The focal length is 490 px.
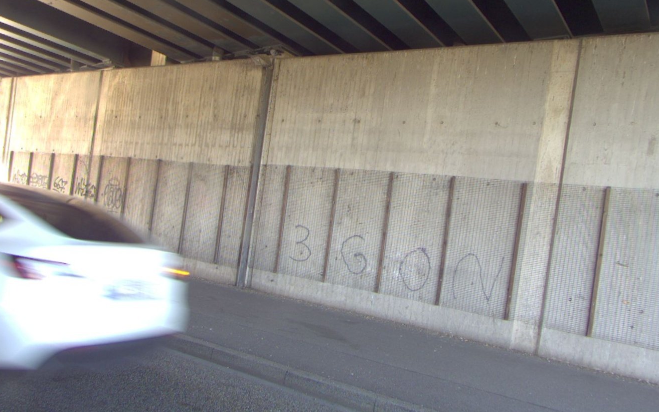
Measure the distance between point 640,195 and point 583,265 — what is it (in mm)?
1123

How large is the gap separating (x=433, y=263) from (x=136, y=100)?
322 inches

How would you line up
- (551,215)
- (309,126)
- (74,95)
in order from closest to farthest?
(551,215)
(309,126)
(74,95)

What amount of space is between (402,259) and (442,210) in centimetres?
103

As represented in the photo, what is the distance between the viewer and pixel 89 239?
358 centimetres

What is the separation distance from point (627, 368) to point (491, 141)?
3580 millimetres

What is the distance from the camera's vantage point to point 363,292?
8513 millimetres

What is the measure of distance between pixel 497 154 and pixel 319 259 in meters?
3.48

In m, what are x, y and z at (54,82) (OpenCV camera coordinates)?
(-7.73, -3.33, 13.70)

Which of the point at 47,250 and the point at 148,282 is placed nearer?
the point at 47,250

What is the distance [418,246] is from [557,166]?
2334mm

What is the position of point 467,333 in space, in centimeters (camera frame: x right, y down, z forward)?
(214, 191, 763)

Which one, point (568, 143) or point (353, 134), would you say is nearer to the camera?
point (568, 143)

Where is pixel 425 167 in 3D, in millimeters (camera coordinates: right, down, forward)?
(1583, -596, 8266)

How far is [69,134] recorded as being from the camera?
13105 mm

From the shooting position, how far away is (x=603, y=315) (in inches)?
268

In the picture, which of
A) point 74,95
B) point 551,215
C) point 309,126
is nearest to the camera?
point 551,215

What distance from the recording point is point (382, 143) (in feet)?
28.5

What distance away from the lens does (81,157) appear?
12.8 m

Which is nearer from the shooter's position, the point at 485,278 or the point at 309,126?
the point at 485,278

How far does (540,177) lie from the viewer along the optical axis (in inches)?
293

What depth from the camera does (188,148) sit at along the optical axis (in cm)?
1088

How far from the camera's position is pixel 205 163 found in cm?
1059
